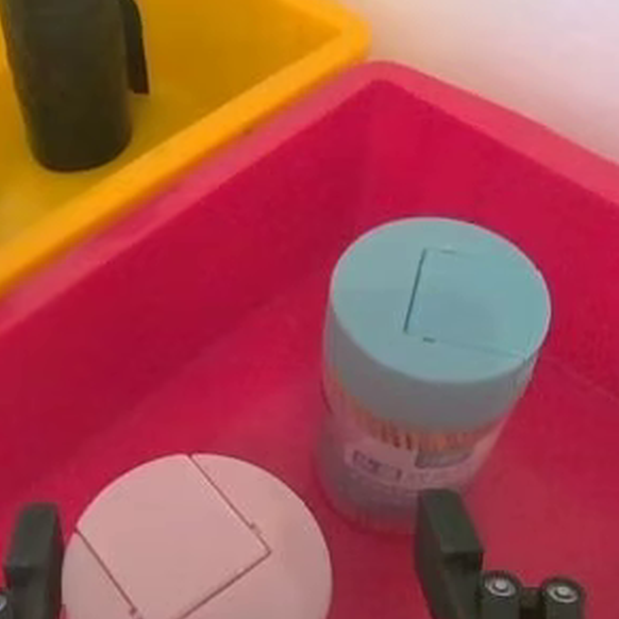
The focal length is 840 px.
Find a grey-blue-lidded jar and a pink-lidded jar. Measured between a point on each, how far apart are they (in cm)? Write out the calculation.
Grey-blue-lidded jar: at (439, 313), depth ~ 18.0 cm
Pink-lidded jar: at (194, 579), depth ~ 14.7 cm
Gap in the image plane ~ 7.2 cm
Depth gap = 18.0 - 14.7 = 3.3 cm
Straight-line distance = sqrt(gap in the image plane**2 + depth gap**2) = sqrt(7.2**2 + 3.3**2) = 7.9 cm
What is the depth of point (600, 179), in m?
0.227
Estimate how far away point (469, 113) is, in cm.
24.3
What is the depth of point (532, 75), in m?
0.275
